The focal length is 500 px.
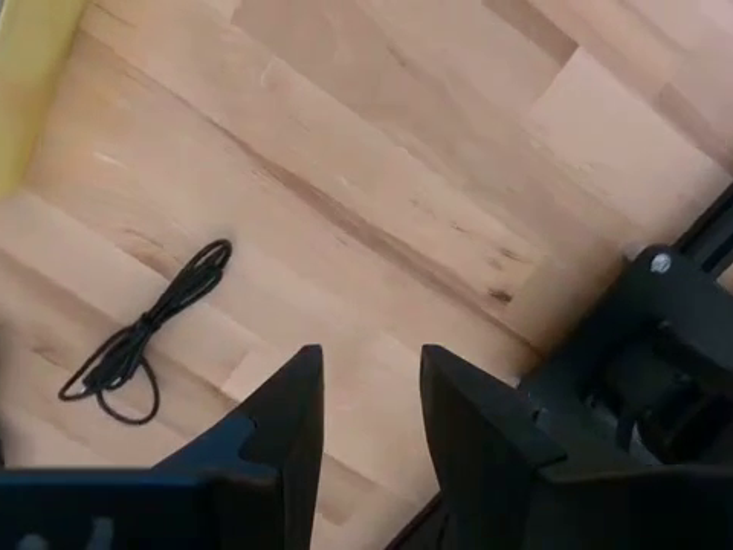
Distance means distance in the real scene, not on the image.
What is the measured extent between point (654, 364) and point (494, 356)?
85 mm

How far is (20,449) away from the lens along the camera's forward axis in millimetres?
308

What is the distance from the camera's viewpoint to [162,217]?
26.9 cm

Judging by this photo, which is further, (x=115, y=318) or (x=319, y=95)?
(x=115, y=318)

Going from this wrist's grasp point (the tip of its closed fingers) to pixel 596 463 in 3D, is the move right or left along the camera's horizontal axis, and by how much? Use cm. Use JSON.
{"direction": "right", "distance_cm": 2.5}

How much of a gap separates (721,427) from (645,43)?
0.609ft

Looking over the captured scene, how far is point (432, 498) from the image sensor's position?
33.6cm

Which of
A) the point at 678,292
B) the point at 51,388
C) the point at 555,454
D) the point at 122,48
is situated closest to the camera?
the point at 555,454

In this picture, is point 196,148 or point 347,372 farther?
point 347,372

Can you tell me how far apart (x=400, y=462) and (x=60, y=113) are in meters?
0.289

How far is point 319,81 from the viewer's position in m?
0.253

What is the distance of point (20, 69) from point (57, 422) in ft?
0.708

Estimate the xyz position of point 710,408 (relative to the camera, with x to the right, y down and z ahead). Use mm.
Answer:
(149, 58, 224)

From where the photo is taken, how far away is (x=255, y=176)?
0.869 ft

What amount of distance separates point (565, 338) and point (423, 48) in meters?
0.173

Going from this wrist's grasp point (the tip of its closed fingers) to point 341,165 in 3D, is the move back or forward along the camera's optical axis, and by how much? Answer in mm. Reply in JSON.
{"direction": "forward", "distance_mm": 157}

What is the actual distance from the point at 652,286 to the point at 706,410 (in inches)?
2.67

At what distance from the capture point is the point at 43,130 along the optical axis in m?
0.251

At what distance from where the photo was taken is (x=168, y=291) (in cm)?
26.4

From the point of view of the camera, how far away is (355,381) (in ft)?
1.004

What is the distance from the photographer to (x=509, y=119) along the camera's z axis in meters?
0.265

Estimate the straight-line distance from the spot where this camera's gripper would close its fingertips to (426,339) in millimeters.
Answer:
194

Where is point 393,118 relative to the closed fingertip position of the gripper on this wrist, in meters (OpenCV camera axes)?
(0.011, -0.101, 0.151)

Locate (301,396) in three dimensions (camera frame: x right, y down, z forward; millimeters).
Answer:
(-10, 19, 77)

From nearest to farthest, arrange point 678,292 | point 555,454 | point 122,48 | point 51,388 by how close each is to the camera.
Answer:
point 555,454
point 122,48
point 678,292
point 51,388

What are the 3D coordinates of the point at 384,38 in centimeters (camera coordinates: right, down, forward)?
(0.8, -11.8, 24.9)
